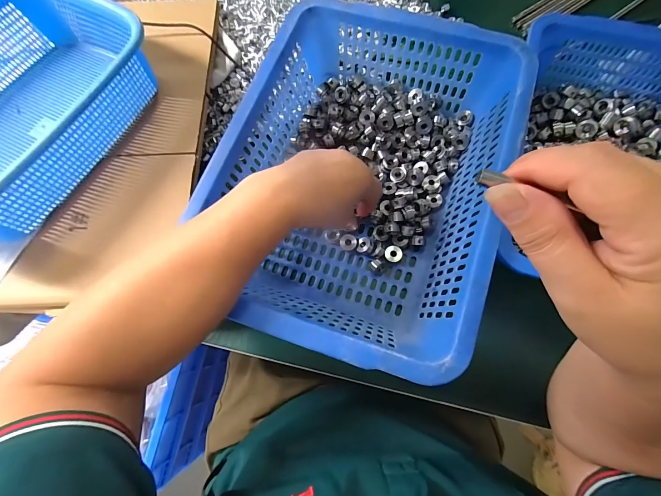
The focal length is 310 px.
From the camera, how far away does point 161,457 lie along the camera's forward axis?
719 mm

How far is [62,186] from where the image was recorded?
330 mm

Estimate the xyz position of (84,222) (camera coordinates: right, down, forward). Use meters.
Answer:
(-0.258, -0.028, 0.337)

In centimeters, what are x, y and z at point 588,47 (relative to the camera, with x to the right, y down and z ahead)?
(30.9, -24.0, 35.2)

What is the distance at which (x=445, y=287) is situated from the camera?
29.0 centimetres

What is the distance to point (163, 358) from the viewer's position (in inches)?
9.70

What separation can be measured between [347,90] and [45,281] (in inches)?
15.34

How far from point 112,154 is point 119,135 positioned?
23 millimetres

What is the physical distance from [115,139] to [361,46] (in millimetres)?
304

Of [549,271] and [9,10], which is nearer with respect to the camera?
[549,271]

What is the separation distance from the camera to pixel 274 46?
0.33m

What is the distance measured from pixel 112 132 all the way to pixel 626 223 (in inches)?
17.22

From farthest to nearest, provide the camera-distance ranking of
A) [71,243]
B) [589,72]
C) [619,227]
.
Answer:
[589,72]
[71,243]
[619,227]

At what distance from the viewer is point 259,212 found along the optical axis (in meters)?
0.23

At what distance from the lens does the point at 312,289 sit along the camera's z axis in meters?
0.37

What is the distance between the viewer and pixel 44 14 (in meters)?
0.38

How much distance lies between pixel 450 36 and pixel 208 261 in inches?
13.24

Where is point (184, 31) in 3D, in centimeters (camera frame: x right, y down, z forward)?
(-18.7, -28.0, 40.0)

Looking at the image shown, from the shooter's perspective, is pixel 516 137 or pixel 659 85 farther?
pixel 659 85

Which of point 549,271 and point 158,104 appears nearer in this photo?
point 549,271

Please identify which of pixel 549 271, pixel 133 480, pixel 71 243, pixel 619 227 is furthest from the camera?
pixel 71 243

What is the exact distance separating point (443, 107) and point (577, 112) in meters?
0.15

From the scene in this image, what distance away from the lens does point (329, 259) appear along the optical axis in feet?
1.25
